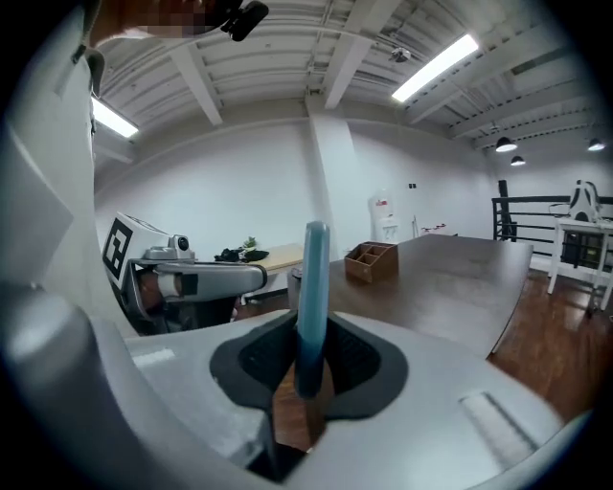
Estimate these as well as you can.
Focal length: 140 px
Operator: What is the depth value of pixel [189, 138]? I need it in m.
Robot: Around 1.50 meters.
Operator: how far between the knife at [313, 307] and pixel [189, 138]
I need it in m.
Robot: Around 2.74 meters.
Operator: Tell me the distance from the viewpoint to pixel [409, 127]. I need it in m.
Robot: Maybe 2.06 meters.
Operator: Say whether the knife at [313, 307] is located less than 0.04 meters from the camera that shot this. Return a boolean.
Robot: False
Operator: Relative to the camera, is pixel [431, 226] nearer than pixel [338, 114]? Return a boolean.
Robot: False
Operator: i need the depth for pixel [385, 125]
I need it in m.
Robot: The camera is 2.07 meters from pixel [385, 125].
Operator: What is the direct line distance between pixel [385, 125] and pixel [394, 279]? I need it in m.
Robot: Roughly 3.00 meters.
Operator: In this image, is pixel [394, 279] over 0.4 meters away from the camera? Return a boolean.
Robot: True
